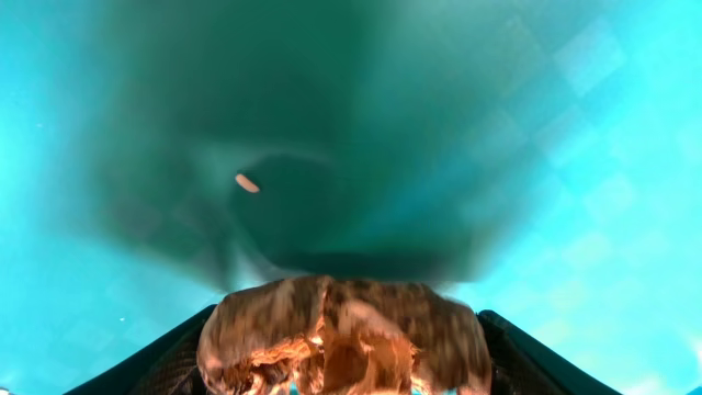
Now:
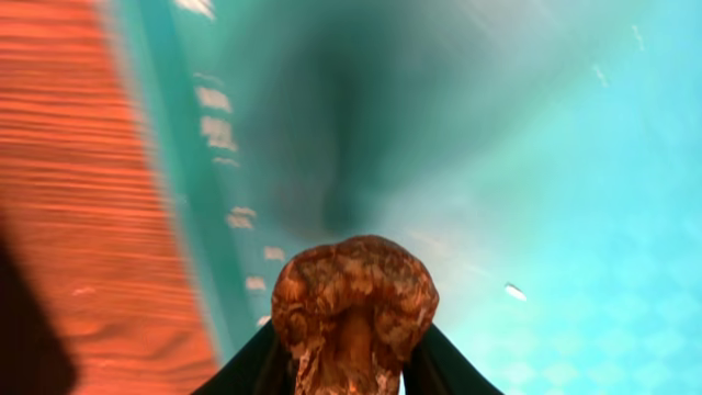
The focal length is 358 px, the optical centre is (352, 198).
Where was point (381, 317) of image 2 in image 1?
moved
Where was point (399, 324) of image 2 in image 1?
moved
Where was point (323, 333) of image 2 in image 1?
moved
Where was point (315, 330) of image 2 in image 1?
moved
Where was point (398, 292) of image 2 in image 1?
moved
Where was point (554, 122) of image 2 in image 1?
out of view
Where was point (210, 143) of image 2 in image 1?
out of view
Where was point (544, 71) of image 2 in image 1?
out of view
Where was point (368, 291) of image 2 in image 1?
moved
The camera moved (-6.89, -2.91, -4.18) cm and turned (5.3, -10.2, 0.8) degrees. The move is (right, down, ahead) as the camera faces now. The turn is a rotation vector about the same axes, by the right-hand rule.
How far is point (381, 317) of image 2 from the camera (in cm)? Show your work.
In image 1: it moved, so can't triangulate
Estimated depth ≈ 7.4 cm
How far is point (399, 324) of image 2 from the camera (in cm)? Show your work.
In image 1: it moved, so can't triangulate
Estimated depth ≈ 7.4 cm
